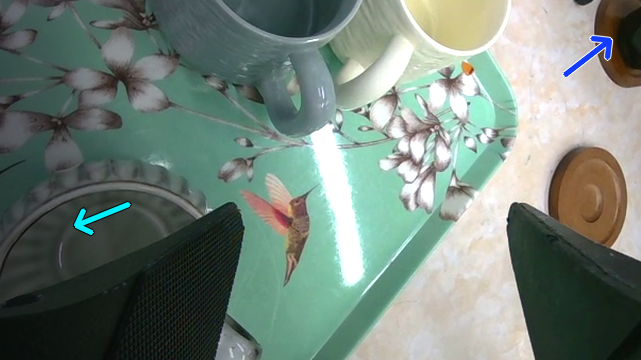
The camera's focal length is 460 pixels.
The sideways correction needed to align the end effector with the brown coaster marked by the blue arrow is 0.24 meters right.
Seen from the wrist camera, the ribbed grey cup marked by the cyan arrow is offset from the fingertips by 0.15 meters left.
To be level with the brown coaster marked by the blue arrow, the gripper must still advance 0.32 meters.
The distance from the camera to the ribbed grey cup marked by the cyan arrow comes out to 0.23 meters.
